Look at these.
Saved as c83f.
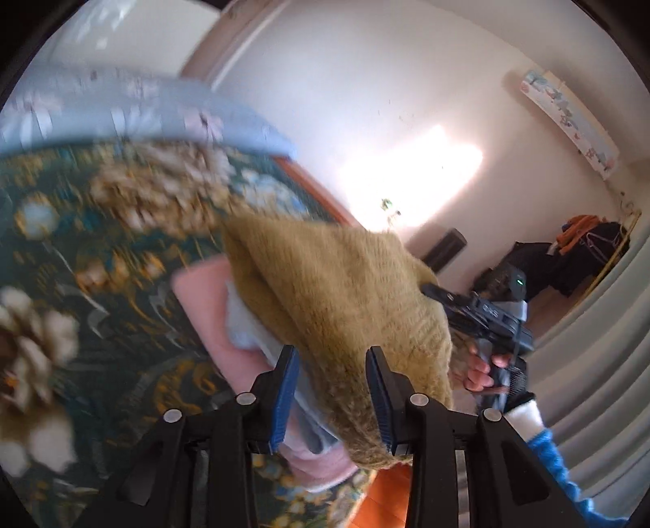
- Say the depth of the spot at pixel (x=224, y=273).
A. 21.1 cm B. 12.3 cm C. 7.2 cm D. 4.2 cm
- A
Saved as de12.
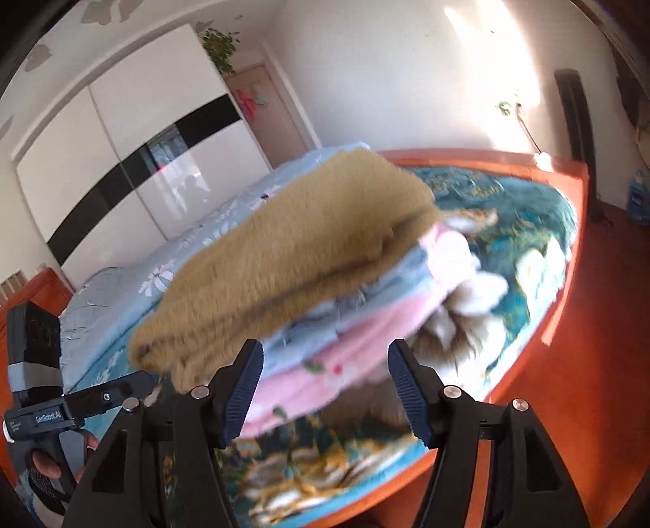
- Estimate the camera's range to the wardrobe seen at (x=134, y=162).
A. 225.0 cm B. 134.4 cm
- B
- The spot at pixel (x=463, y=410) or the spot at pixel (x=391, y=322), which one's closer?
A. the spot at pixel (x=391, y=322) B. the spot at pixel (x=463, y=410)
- B
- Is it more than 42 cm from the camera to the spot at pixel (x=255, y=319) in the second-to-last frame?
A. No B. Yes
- A
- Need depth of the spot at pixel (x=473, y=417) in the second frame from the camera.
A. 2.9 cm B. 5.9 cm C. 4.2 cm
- B
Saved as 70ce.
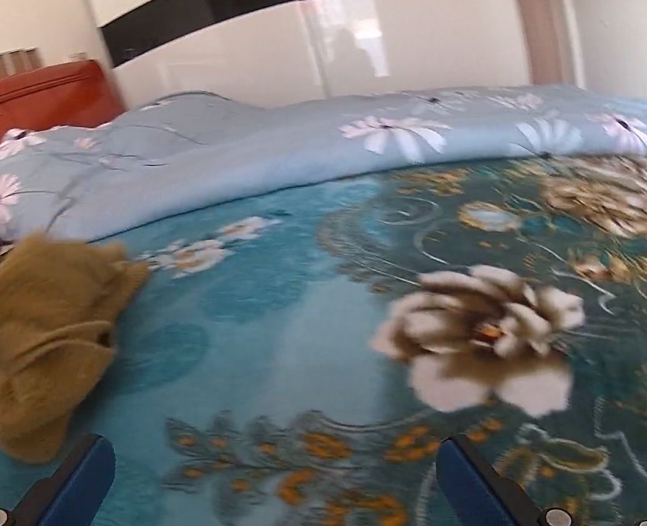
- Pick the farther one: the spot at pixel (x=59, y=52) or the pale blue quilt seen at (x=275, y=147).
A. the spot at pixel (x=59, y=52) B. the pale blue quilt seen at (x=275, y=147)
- A
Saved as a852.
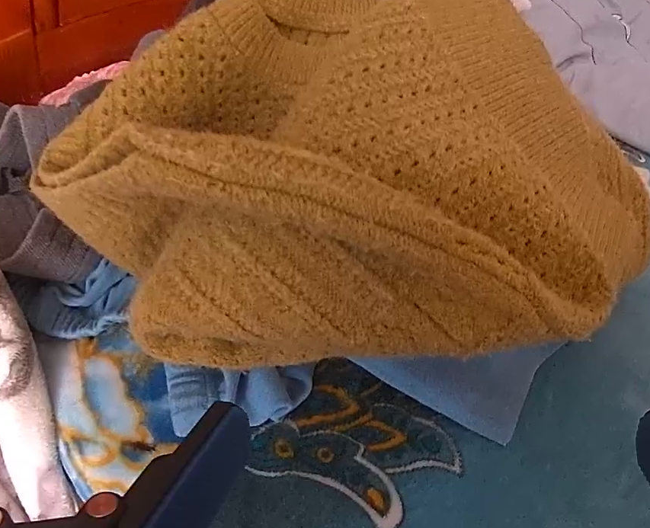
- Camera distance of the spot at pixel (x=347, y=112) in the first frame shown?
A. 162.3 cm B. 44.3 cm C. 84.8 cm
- A
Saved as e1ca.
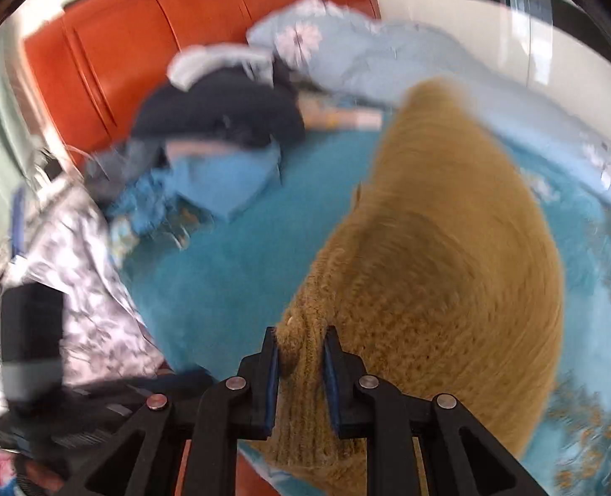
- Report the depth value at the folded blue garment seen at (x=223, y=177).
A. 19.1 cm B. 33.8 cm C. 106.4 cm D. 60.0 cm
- B
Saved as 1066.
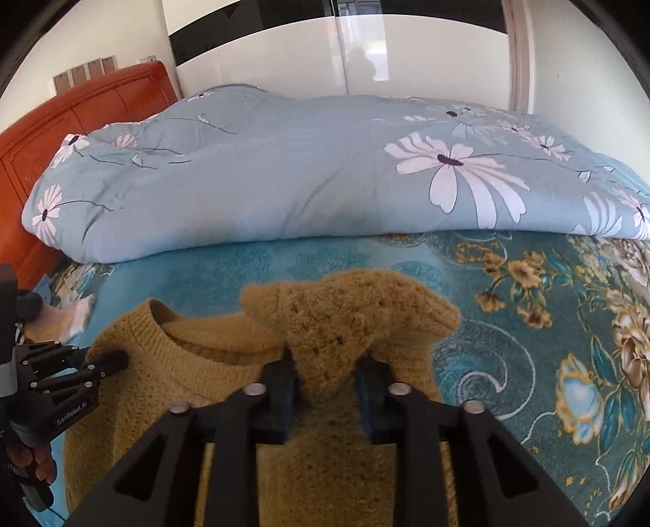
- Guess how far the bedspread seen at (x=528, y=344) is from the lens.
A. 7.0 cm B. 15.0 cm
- B
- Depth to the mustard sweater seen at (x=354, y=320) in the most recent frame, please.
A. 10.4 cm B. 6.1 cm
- A
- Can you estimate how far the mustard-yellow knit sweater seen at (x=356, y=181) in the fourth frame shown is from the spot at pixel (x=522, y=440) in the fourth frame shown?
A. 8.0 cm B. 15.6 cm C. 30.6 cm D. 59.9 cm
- B
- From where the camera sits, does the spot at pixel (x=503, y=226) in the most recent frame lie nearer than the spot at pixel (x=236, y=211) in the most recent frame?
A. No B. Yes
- B
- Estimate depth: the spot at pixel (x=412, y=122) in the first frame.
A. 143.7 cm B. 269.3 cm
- A
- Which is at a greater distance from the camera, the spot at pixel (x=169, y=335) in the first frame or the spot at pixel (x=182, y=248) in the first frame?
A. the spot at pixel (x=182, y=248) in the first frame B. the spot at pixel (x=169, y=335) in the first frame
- A
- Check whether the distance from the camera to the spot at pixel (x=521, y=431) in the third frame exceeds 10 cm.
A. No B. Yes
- B
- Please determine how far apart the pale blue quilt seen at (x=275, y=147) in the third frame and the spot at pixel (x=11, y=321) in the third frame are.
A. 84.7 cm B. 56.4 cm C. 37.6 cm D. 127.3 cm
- B
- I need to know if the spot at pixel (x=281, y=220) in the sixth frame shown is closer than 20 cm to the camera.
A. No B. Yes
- A
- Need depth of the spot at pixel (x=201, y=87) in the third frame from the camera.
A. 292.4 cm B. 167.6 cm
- B
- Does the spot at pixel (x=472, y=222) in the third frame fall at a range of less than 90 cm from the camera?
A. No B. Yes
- B
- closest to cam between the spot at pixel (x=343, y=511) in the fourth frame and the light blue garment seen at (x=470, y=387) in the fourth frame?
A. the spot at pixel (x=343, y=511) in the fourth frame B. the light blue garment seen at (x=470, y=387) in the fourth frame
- A
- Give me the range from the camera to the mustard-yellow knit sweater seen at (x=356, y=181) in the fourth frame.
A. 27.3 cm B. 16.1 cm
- B
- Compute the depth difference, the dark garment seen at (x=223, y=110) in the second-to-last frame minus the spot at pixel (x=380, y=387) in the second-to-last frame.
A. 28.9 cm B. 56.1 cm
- A
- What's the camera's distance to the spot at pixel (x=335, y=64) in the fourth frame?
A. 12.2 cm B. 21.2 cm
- B
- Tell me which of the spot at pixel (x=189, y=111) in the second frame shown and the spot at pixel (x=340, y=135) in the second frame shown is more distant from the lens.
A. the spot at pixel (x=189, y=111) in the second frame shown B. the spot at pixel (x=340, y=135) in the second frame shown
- B
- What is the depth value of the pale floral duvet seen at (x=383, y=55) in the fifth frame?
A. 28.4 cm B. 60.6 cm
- B
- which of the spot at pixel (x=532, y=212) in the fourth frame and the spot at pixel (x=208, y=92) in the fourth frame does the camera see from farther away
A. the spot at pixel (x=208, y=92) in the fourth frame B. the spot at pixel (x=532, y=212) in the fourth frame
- A
